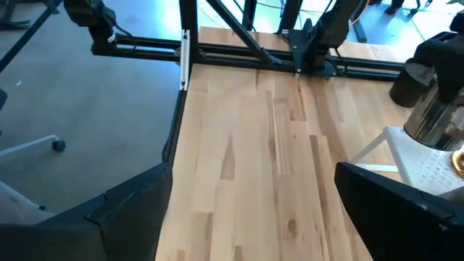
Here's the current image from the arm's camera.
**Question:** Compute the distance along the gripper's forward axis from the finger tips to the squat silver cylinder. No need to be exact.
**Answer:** 21 cm

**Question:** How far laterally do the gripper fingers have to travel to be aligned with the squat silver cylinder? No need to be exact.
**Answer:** Right 26 cm

